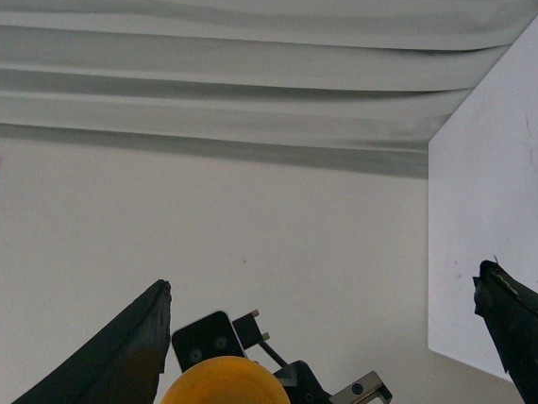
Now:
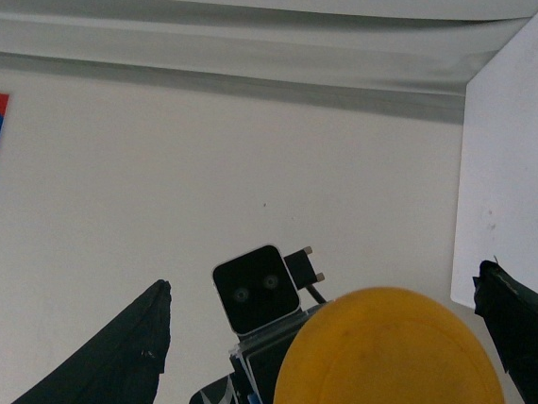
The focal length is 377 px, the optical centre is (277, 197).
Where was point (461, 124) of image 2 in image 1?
[426, 178]
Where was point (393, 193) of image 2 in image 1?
[366, 246]
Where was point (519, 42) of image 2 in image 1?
[466, 108]
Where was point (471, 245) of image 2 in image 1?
[442, 294]
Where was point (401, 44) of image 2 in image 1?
[364, 111]
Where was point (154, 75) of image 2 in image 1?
[137, 140]
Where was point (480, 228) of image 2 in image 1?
[449, 278]
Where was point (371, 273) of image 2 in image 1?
[350, 325]
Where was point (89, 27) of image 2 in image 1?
[76, 101]
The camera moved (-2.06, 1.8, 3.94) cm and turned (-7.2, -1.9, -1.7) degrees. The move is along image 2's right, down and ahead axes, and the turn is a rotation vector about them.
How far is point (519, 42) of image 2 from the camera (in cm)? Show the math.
In image 1: (466, 108)
Lens distortion: small
With the camera's turn undone = (466, 108) rotated by (7.2, 1.9, 1.7) degrees = (493, 60)
Disparity in x = 493 - 519 = -26 px
Pixels from centre = 493 - 277 = 216 px
Depth = (focal length * move right - pixels from centre * move ahead) / disparity = (377 * (-2.06) - 216 * 3.94) / (-26) = (-776.62 - 851.04) / (-26) = -1627.66 / (-26) = 62.6 cm
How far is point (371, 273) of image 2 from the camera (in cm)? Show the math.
In image 1: (350, 325)
Lens distortion: small
With the camera's turn undone = (350, 325) rotated by (7.2, 1.9, 1.7) degrees = (357, 277)
Disparity in x = 357 - 371 = -14 px
Pixels from centre = 357 - 277 = 80 px
Depth = (focal length * move right - pixels from centre * move ahead) / disparity = (377 * (-2.06) - 80 * 3.94) / (-14) = (-776.62 - 315.2) / (-14) = -1091.82 / (-14) = 78.0 cm
